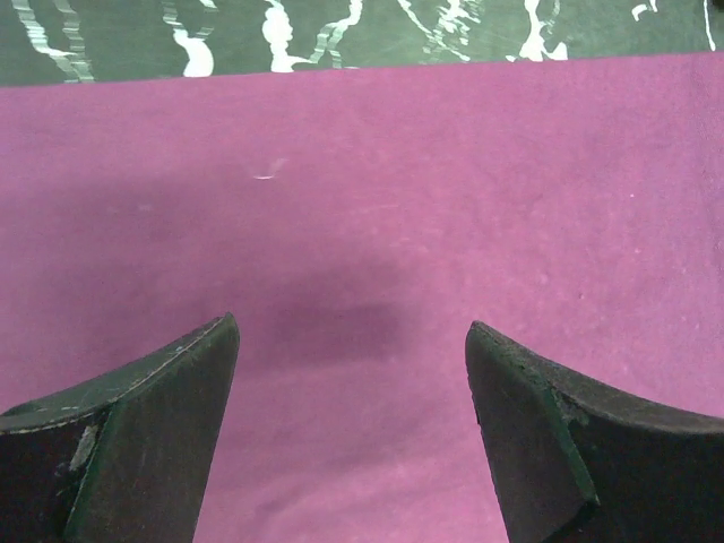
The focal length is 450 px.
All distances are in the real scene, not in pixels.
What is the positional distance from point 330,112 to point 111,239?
0.101m

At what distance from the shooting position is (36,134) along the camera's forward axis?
6.66 inches

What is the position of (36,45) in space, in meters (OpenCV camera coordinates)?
(-0.120, -0.087, 0.166)

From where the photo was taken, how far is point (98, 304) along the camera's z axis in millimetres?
179

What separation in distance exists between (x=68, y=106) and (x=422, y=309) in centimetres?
16.2

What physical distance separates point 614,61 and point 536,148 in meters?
0.049

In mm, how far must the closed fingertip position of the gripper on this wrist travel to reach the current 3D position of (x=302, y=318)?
41

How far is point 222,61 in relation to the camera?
172mm

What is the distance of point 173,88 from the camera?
17.1 cm

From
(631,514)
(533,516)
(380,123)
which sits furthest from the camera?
(380,123)

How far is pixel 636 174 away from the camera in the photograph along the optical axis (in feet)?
0.617

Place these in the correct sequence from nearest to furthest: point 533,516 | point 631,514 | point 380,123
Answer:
point 631,514, point 533,516, point 380,123

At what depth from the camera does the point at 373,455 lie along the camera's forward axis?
196 millimetres

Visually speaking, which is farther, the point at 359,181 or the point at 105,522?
the point at 359,181

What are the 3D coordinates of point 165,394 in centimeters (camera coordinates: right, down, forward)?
(-4.1, 2.6, 9.6)

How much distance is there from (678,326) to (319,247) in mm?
166

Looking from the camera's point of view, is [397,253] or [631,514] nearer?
[631,514]

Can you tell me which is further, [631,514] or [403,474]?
[403,474]

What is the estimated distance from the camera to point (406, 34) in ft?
0.579

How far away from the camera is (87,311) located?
179 millimetres

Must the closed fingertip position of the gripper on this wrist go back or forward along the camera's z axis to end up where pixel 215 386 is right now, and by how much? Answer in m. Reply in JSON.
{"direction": "back", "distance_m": 0.020}

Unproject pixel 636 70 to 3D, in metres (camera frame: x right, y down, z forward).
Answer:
(0.118, -0.085, 0.183)

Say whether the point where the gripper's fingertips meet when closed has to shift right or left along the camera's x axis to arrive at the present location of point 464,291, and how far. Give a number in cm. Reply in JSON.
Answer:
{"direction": "right", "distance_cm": 4.9}

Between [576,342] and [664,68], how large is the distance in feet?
0.398

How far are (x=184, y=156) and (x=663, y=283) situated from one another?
0.695ft

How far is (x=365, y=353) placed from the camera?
19.0cm

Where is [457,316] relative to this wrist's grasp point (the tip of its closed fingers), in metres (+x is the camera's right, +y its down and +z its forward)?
(0.046, -0.001, 0.041)
